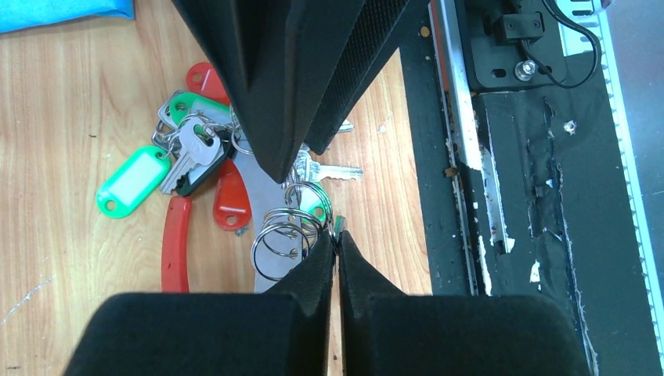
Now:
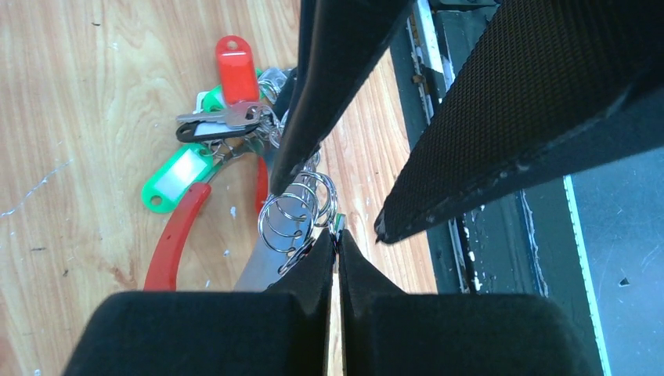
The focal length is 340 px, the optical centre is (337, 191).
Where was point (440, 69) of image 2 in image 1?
[478, 165]
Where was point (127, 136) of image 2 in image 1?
[110, 251]
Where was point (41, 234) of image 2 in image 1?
[17, 353]
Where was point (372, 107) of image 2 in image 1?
[384, 216]
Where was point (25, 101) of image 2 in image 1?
[20, 216]
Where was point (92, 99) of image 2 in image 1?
[80, 213]
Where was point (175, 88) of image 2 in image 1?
[162, 199]
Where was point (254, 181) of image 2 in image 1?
hidden
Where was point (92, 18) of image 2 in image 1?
[90, 130]
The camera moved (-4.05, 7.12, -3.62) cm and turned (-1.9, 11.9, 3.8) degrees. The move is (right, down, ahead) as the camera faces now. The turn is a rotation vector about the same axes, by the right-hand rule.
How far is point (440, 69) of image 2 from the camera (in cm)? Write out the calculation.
In image 1: (478, 165)
Lens distortion: small
Corrected for the turn = (478, 165) rotated by (1.9, -11.9, -3.8) degrees = (399, 149)
Parallax in y = 149 - 69 = 80 px
Pixels from centre = 149 - 191 = -42 px
Depth = (focal length · move down - pixels from centre · move ahead) / parallax = (340 · 7.12 - (-42) · (-3.62)) / 80 = (2420.8 - 152.04) / 80 = 2268.76 / 80 = 28.4 cm
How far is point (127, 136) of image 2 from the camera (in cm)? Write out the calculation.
In image 1: (110, 251)
Lens distortion: small
Corrected for the turn = (110, 251) rotated by (1.9, -11.9, -3.8) degrees = (-3, 270)
Parallax in y = 270 - 136 = 134 px
Pixels from centre = 270 - 191 = 79 px
Depth = (focal length · move down - pixels from centre · move ahead) / parallax = (340 · 7.12 - 79 · (-3.62)) / 134 = (2420.8 - (-285.98)) / 134 = 2706.78 / 134 = 20.2 cm
